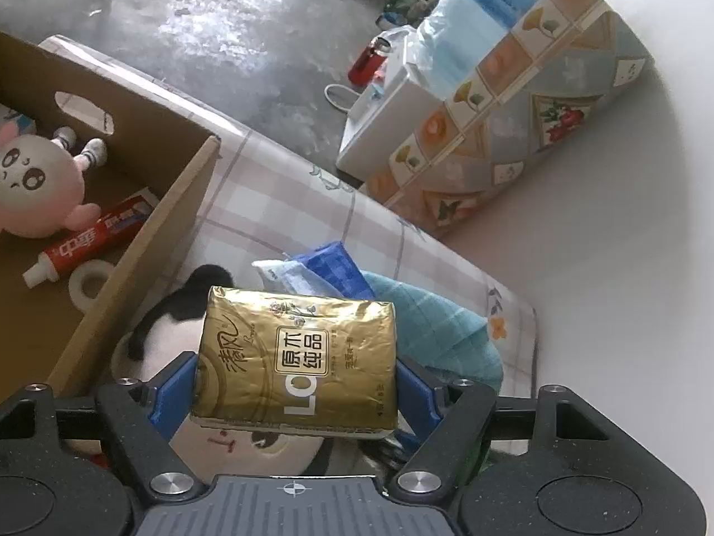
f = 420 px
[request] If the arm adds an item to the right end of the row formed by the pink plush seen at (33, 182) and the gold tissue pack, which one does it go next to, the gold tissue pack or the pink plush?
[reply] the gold tissue pack
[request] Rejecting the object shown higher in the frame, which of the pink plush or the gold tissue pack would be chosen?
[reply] the gold tissue pack
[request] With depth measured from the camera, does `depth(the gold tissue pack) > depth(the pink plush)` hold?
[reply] no
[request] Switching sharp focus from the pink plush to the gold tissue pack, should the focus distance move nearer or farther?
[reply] nearer
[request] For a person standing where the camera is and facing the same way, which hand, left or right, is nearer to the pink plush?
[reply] left
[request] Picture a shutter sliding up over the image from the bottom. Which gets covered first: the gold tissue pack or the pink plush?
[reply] the gold tissue pack
